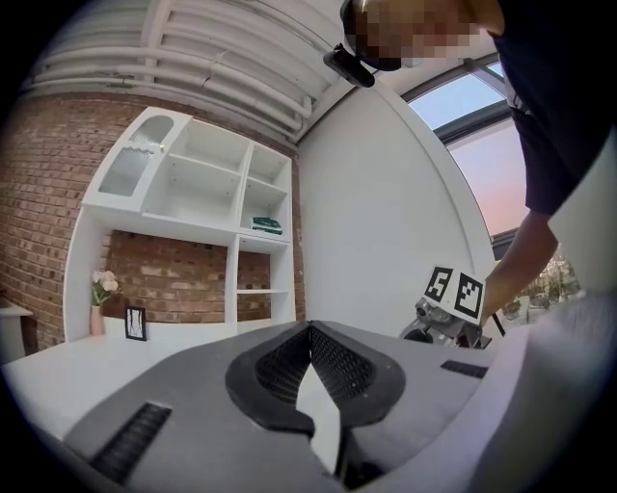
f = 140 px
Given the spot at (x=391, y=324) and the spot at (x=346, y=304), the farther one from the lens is the spot at (x=346, y=304).
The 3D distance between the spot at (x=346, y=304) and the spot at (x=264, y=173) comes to 116.2 cm.
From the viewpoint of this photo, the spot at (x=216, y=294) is 75.6 cm away.
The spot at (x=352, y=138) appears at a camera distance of 100.3 cm.
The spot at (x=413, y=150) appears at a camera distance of 64.7 cm.
